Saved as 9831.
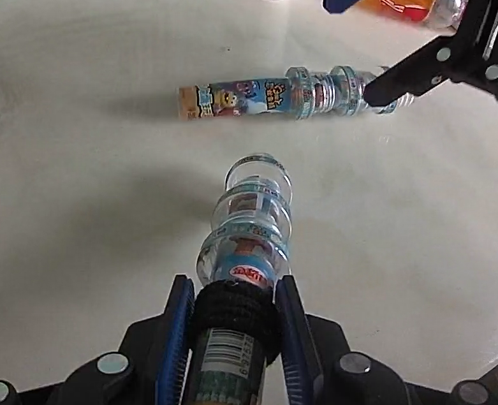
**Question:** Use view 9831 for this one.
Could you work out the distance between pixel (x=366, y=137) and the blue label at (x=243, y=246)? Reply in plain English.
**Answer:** About 15.4cm, straight-line.

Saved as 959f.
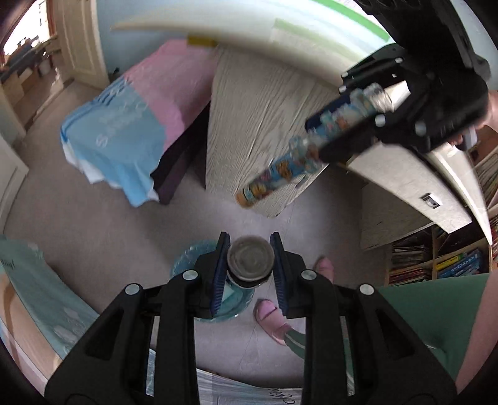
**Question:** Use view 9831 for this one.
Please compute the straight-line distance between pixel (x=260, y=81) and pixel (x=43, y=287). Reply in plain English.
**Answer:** I get 16.3cm.

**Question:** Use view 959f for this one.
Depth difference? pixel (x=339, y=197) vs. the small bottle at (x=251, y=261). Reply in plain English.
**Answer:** My estimate is 93.0cm.

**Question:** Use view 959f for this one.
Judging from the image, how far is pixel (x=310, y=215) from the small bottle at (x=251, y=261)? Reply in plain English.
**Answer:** About 89.6cm, straight-line.

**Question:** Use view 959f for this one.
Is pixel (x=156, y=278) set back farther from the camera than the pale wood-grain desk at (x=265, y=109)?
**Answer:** yes

